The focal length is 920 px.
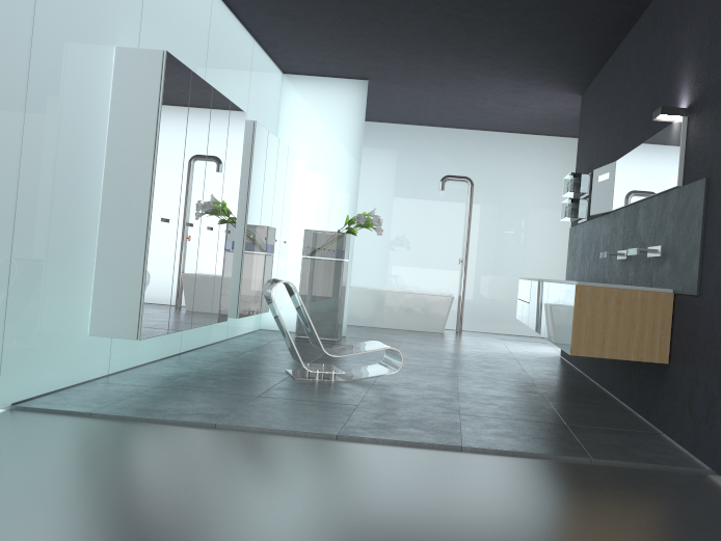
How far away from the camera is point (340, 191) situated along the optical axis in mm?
13478

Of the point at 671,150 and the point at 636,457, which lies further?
the point at 671,150

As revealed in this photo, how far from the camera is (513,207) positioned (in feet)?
55.9

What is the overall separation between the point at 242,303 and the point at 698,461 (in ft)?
19.3

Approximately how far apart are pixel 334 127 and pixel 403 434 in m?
8.19

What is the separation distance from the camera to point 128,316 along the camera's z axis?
7.11 m

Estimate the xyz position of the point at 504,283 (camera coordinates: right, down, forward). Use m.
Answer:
(2.68, 0.25, 17.04)

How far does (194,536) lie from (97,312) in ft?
12.6

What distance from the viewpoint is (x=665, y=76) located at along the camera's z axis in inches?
302

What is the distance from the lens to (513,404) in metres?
7.77

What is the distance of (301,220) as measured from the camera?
13.5 m

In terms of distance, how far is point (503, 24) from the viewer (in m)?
9.80

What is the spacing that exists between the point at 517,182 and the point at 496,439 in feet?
37.8

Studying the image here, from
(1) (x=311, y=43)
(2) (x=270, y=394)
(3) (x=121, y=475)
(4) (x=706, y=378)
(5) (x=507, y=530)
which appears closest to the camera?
(5) (x=507, y=530)

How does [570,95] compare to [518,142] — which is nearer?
[570,95]

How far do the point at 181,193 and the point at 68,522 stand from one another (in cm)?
446

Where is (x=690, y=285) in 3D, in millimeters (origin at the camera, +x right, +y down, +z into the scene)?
(2292, 102, 6274)

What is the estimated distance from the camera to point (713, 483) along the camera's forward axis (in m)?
5.25

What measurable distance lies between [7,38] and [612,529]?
4295mm

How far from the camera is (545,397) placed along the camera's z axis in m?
8.41

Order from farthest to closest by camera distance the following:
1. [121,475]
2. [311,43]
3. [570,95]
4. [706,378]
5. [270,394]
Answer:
[570,95]
[311,43]
[270,394]
[706,378]
[121,475]

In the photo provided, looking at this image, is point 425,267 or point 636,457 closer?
point 636,457

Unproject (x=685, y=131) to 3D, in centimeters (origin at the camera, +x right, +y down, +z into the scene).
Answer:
(245, -105, 680)
